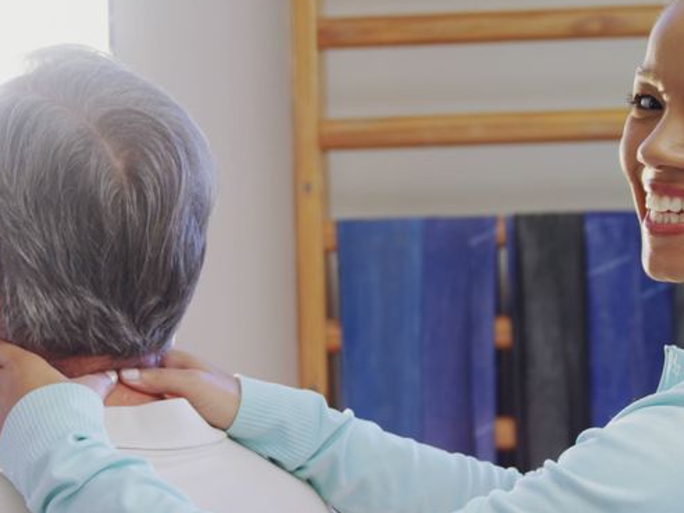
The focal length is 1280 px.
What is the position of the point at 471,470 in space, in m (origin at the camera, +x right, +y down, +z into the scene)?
(0.13, 0.21, 1.27)

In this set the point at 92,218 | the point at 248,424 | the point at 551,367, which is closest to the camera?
the point at 92,218

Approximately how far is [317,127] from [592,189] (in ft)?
1.49

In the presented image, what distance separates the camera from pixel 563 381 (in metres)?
1.96

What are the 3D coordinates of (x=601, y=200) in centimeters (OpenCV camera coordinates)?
(42, -9, 206)

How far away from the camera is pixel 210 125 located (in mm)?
2118

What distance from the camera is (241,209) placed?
2.11 m

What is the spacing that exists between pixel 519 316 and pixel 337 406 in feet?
1.08

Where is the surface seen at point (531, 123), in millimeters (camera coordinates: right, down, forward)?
(293, -206, 1983)

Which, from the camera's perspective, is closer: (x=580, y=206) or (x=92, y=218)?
(x=92, y=218)

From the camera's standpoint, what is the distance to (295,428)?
116 cm

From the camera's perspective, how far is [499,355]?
2.01 metres

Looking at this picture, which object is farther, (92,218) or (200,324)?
(200,324)

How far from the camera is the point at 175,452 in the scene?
1017mm

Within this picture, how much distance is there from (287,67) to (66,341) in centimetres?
118

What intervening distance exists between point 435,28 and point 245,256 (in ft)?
1.59

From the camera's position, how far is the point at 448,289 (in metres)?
1.97

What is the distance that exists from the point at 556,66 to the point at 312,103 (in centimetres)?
40

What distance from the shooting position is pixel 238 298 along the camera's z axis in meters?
2.12

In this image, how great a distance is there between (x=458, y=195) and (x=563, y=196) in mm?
169

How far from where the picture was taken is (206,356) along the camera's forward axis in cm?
212

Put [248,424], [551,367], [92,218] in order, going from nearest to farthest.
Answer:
1. [92,218]
2. [248,424]
3. [551,367]

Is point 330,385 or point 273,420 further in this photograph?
point 330,385
